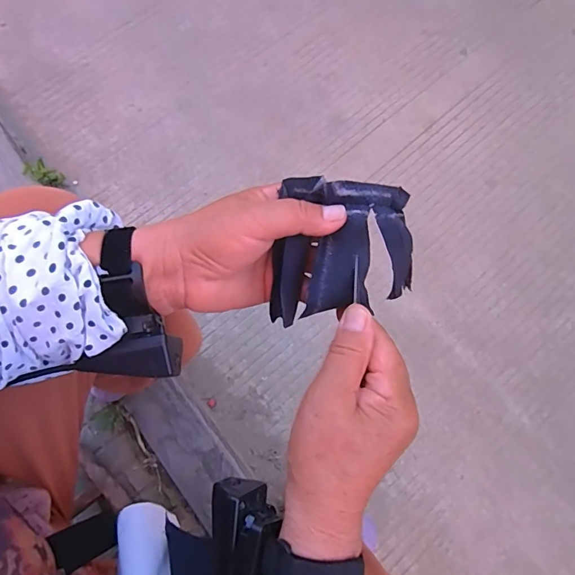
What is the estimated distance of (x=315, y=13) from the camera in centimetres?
115.5

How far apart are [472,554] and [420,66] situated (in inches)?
43.87

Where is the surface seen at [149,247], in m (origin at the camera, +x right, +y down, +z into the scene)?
(-0.092, -0.026, 0.288)

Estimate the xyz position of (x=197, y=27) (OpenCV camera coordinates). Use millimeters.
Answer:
(-241, -695, 1156)

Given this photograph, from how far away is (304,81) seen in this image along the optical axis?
109.5 centimetres

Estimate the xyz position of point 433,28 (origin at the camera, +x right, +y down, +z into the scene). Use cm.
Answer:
(38.6, -68.3, 113.9)

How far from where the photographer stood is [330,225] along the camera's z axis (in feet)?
0.942

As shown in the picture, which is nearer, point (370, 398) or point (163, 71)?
point (370, 398)

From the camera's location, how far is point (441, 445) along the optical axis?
0.881 meters

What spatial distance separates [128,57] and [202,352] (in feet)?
2.625

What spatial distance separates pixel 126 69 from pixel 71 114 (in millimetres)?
187

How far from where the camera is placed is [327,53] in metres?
1.118

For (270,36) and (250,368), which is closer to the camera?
(250,368)

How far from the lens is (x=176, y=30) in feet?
3.778

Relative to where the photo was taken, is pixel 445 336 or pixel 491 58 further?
pixel 491 58

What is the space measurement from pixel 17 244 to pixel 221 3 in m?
1.165

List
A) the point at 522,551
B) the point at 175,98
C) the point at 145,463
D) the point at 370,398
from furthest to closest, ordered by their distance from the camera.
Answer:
1. the point at 175,98
2. the point at 522,551
3. the point at 145,463
4. the point at 370,398

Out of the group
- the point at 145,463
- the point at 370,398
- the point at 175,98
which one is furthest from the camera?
the point at 175,98

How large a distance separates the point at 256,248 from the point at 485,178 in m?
0.913

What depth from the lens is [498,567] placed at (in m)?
0.835

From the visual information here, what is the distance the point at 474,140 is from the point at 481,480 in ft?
2.514

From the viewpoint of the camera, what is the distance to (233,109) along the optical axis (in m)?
1.080

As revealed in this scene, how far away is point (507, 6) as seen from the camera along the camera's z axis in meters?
1.163
